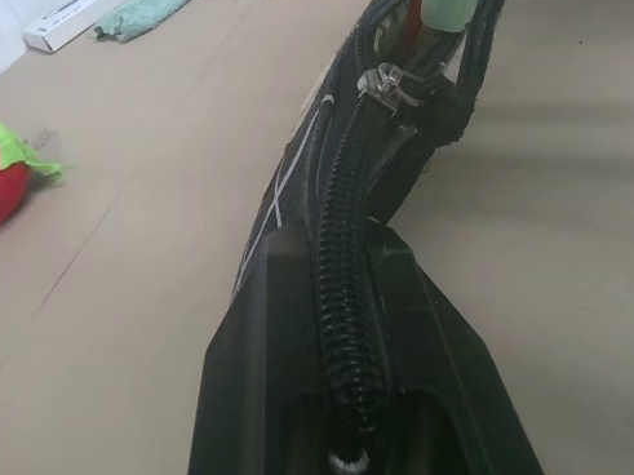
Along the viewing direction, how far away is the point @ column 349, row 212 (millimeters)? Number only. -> 75
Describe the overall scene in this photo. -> A black gripper or robot arm with a ribbed black cable running along it extends over a plain beige surface. A red and bright green item is partly visible at the left edge, and a teal cloth lies near a white box at the upper left. Part of something pale green shows at the top edge, by the far end of the arm.
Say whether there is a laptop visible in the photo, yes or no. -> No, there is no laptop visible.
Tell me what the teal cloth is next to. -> The teal cloth is next to a white box.
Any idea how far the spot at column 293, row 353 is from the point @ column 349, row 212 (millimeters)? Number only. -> 23
